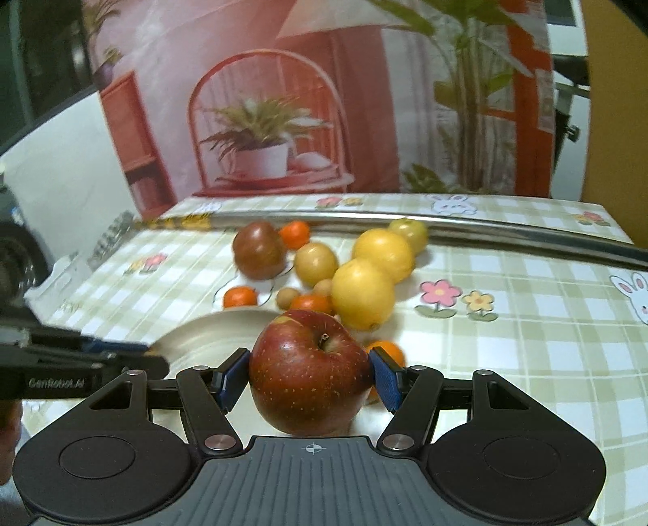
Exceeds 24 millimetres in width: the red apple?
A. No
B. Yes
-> B
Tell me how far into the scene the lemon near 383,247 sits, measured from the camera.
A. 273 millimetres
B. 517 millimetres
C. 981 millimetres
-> A
